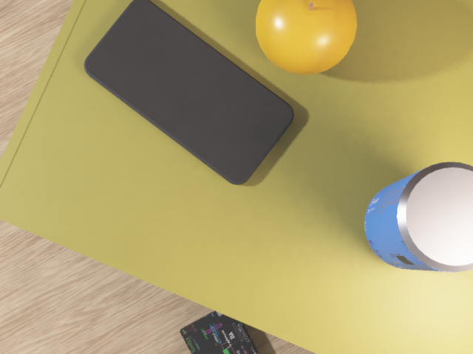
**Question:** From the viewpoint of this shot, is the can at column 425, row 220 under 40 inches away?
**Answer:** Yes

**Question:** How far into the scene is the phone at column 189, row 91, counting from the camera? (in inches)
**Answer:** 22.2

**Question:** Check whether the distance from the camera to the surface at column 393, row 344 is below 30 inches.
**Answer:** Yes

